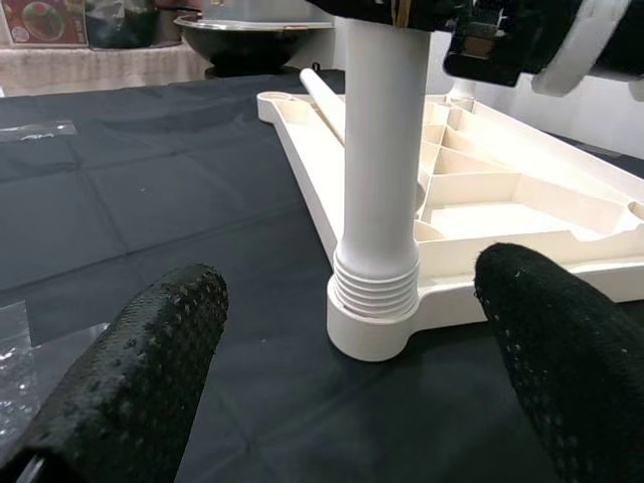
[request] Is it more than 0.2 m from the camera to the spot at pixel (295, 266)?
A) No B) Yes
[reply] B
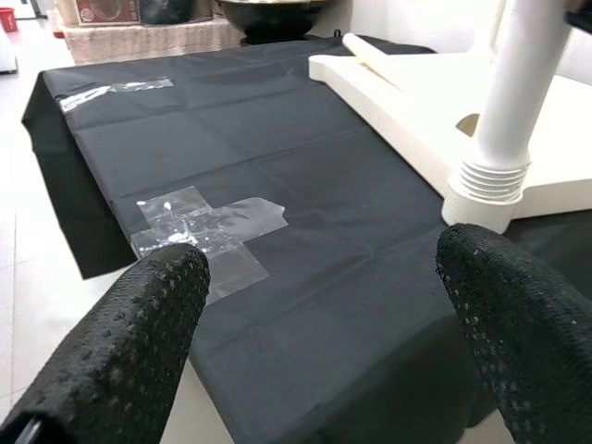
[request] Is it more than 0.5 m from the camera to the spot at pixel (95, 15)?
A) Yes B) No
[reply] A
